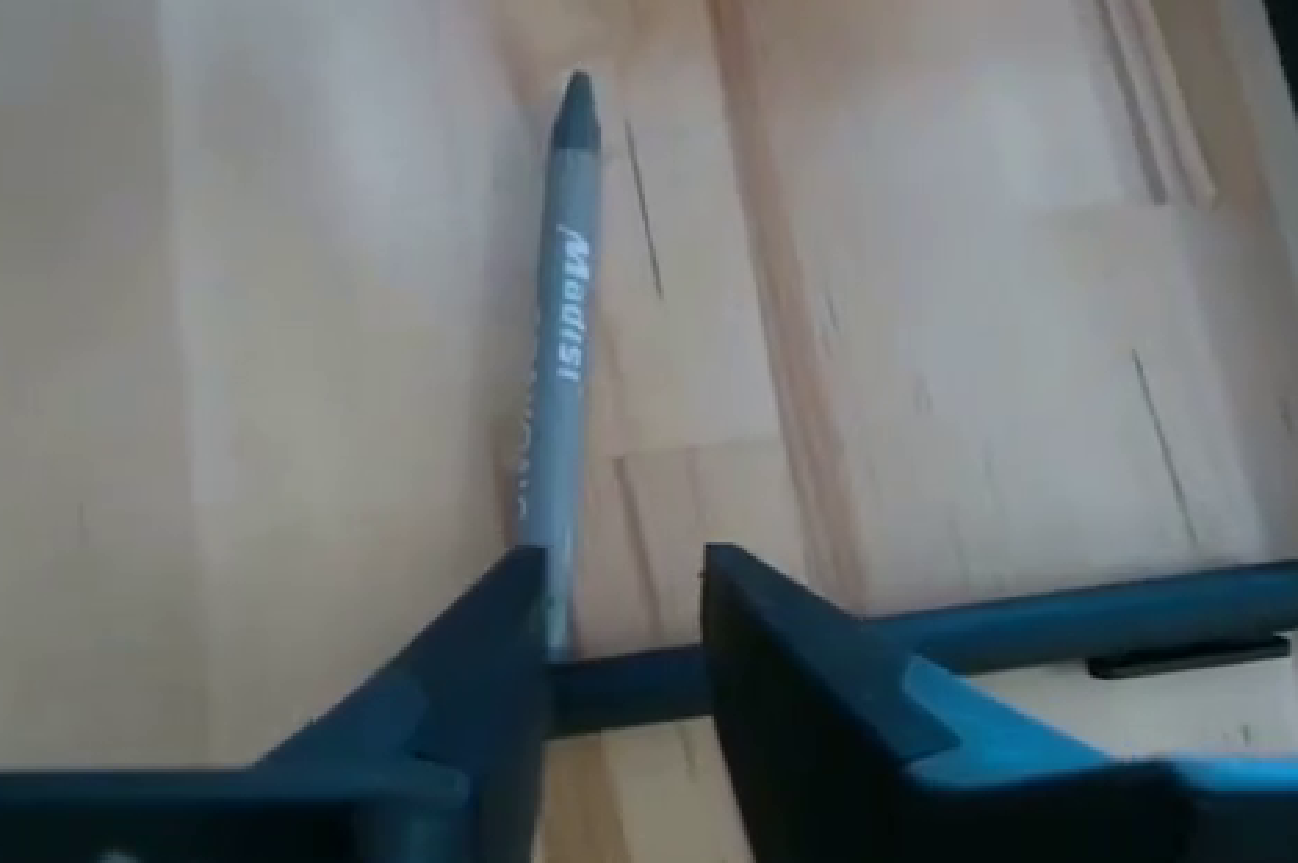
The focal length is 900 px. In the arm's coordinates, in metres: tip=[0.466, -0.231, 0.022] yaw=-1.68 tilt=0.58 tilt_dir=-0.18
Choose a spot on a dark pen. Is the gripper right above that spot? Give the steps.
Dark pen: at (1147, 609)
Going straight down, the gripper lands at: (617, 587)
Error right in the picture ≈ 0.077 m
Error up in the picture ≈ -0.004 m
Picture right, in the arm's axes = (cos(yaw), sin(yaw)) = (cos(-1.68), sin(-1.68)) = (-0.109, -0.994)
Picture up, in the arm's axes = (-sin(yaw), cos(yaw)) = (0.994, -0.109)
Move = error right × picture right + error up × picture up = 0.077 × (-0.109, -0.994) + (-0.004) × (0.994, -0.109) = (-0.012, -0.076) m
Goal = tip + move = (0.466, -0.231) + (-0.012, -0.076) = (0.454, -0.307) m
Distance to move = √((-0.012)² + (-0.076)²) = 0.077 m
Lined up (within 0.02 m)? 0.077 ≥ 0.02, so no
